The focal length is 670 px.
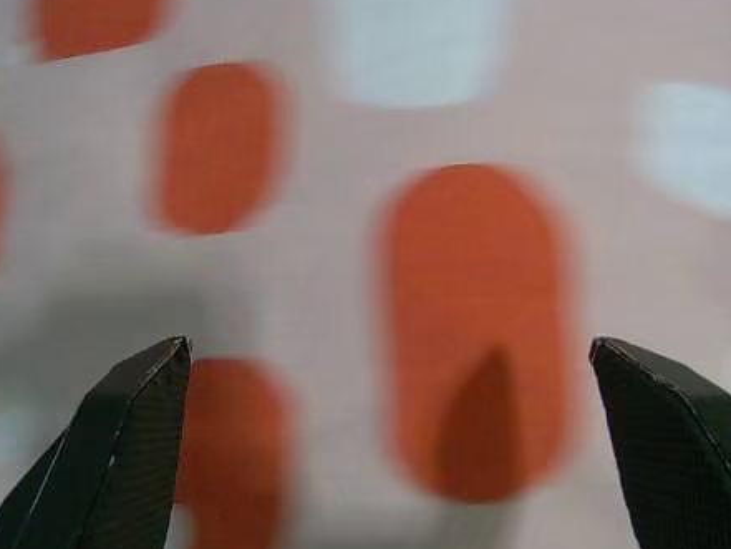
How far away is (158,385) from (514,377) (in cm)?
8.1

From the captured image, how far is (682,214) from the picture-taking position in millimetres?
152

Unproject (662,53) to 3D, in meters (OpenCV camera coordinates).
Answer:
(0.071, -0.053, 0.161)

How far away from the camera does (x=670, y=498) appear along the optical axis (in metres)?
0.09

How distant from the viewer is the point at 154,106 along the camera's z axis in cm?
18.0

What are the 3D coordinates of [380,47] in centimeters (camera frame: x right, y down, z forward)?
(0.4, -5.7, 16.6)

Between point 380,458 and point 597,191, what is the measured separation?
7.8 centimetres

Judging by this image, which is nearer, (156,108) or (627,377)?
(627,377)

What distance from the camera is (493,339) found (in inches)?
5.84

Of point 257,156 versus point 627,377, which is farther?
point 257,156

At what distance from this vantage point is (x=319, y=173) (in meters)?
0.16

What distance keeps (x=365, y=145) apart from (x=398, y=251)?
2.8 centimetres

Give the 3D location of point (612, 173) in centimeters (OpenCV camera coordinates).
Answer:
(5.7, -2.3, 15.4)

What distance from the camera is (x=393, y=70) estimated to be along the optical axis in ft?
0.54

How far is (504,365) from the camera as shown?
14.7 cm

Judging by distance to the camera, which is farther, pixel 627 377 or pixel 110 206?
pixel 110 206

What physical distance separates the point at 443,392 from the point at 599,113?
0.07 meters

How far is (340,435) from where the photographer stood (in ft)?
0.49

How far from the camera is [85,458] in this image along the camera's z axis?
0.250 feet

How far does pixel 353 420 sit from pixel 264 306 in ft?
0.11

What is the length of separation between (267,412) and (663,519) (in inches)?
3.48
